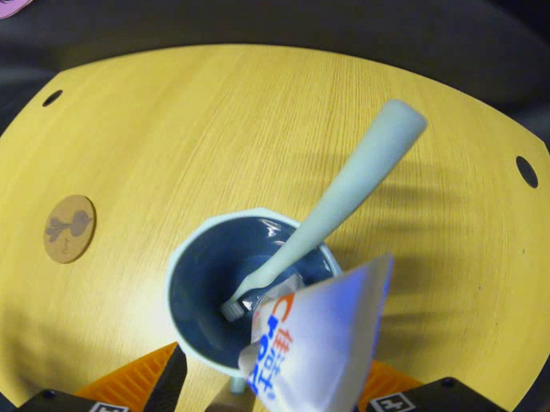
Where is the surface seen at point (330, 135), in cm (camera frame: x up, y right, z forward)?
(8.3, 5.8, 25.2)

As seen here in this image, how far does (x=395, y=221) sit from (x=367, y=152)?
0.17 meters

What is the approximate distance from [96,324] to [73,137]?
289 mm

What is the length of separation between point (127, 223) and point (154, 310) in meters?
0.10

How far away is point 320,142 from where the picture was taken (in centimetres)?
24.8

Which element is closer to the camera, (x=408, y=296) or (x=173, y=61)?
(x=408, y=296)

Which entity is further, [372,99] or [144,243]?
[372,99]

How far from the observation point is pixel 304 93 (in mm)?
282

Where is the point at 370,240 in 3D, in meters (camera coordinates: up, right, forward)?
(-0.031, 0.081, 0.204)

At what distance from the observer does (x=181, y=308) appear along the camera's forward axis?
0.338ft

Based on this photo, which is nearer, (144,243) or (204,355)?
(204,355)

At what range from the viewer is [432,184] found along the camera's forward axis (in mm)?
228

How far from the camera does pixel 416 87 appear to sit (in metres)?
0.30

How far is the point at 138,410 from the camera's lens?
2.02 inches

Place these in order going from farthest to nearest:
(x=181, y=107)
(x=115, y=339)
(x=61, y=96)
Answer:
1. (x=61, y=96)
2. (x=181, y=107)
3. (x=115, y=339)

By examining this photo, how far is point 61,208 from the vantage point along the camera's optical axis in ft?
0.71

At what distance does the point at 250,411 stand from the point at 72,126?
43.8 cm

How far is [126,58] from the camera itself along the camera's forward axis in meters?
0.36

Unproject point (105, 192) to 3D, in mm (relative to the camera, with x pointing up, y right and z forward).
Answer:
(21, -177, 228)

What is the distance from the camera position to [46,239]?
0.661ft

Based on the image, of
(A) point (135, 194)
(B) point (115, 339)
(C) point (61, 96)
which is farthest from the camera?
(C) point (61, 96)

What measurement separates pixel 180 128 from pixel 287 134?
118 millimetres

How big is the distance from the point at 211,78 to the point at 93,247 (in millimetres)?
279
